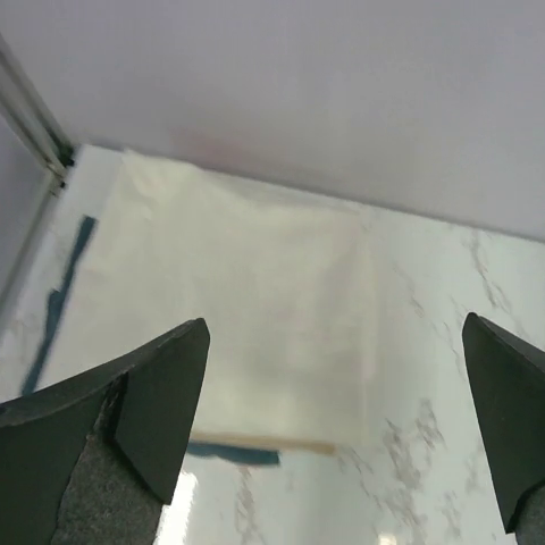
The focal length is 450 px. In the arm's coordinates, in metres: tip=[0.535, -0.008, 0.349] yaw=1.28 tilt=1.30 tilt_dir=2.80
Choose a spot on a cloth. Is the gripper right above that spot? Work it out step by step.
Cloth: at (192, 243)
Where the gripper would land: (289, 410)
Error right in the picture ≈ -0.090 m
Error up in the picture ≈ 0.137 m
Picture right, in the arm's axes = (cos(yaw), sin(yaw)) = (cos(1.28), sin(1.28)) = (0.287, 0.958)
Picture up, in the arm's axes = (-sin(yaw), cos(yaw)) = (-0.958, 0.287)
Move = error right · picture right + error up · picture up = -0.090 · (0.287, 0.958) + 0.137 · (-0.958, 0.287) = (-0.157, -0.047) m
Target = tip + move = (0.535, -0.008) + (-0.157, -0.047) = (0.378, -0.055) m
Length of the move = √((-0.157)² + (-0.047)²) = 0.164 m
Lined up (within 0.02 m)? 0.164 ≥ 0.02, so no
